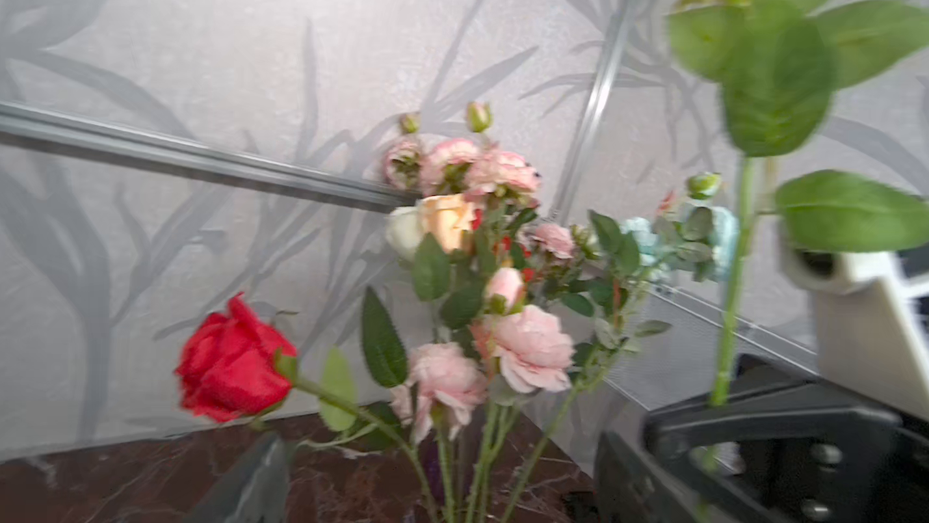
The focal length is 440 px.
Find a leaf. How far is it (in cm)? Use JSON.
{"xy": [838, 209], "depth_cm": 17.3}
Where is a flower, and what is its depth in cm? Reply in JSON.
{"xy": [236, 385], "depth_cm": 21.6}
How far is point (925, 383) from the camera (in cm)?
16.8
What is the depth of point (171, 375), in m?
0.645
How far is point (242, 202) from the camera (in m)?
0.640
